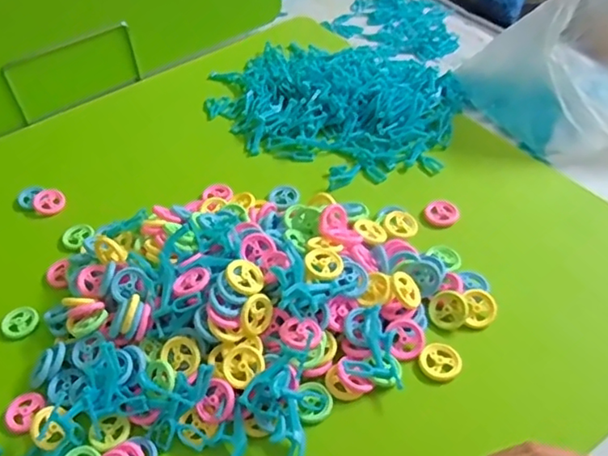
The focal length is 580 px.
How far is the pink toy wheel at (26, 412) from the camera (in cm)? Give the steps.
Endpoints: (36, 392), (9, 431)
Real size ≈ 3.5 cm
Apparent size = sqrt((36 - 9)^2 + (431 - 392)^2) = 47 px
Depth = focal length * real size / apparent size = 580 * 3.5 / 47 = 43.2 cm
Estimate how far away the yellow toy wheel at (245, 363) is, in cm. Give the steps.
Endpoints: (226, 379), (257, 349)
Real size ≈ 3.1 cm
Apparent size = sqrt((257 - 226)^2 + (379 - 349)^2) = 43 px
Depth = focal length * real size / apparent size = 580 * 3.1 / 43 = 41.8 cm
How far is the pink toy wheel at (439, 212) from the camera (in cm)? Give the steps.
Endpoints: (422, 214), (460, 214)
Real size ≈ 3.4 cm
Apparent size = 460 - 422 = 38 px
Depth = focal length * real size / apparent size = 580 * 3.4 / 38 = 51.9 cm
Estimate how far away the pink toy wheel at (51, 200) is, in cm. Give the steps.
Endpoints: (32, 202), (66, 202)
Real size ≈ 3.5 cm
Apparent size = 66 - 32 = 34 px
Depth = focal length * real size / apparent size = 580 * 3.5 / 34 = 59.7 cm
